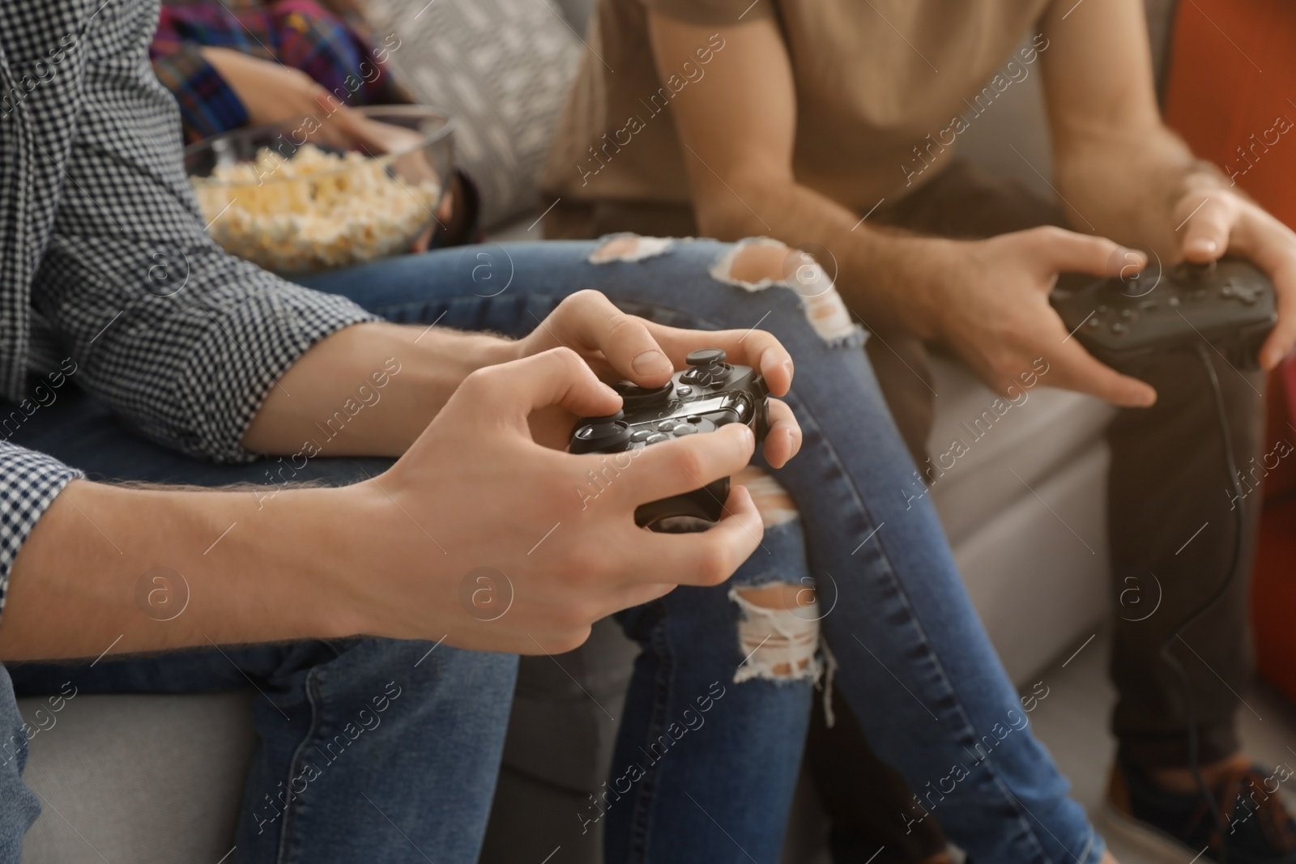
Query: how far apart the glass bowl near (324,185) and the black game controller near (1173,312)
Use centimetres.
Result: About 61.5 centimetres
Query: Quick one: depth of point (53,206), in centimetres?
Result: About 72.7 centimetres
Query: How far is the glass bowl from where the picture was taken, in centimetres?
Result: About 89.7 centimetres
